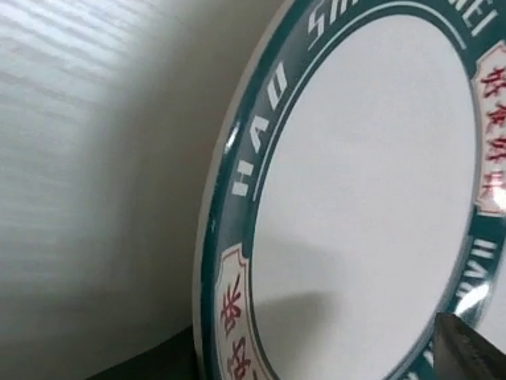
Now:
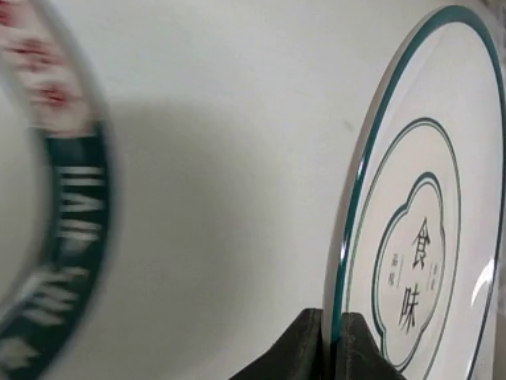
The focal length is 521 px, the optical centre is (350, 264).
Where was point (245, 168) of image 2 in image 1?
out of view
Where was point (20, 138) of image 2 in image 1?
[469, 211]
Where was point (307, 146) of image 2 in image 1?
out of view
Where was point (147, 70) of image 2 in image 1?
out of view
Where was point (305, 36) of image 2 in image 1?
out of view
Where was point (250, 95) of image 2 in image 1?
out of view
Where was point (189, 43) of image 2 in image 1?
out of view
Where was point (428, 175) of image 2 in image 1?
out of view
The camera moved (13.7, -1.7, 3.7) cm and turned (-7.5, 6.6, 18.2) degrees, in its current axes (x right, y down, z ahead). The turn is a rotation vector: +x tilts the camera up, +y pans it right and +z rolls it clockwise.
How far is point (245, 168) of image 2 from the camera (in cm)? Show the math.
Match in image 1: out of view, so can't triangulate
Depth by eye ≈ 31.4 cm
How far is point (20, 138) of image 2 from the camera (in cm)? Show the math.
Match in image 1: (469, 211)
Lens distortion: small
Without the rotation = (469, 211) rotated by (7.5, -6.6, -18.2) degrees = (377, 118)
Parallax in x = 377 − 20 = 357 px
Pixels from centre = 377 − 350 = 27 px
Depth = (focal length × move right − pixels from centre × move ahead) ÷ parallax = (521 × 13.7 − 27 × 3.7) ÷ 357 = (7137.7 − 99.9) ÷ 357 = 7037.8 ÷ 357 = 19.7 cm
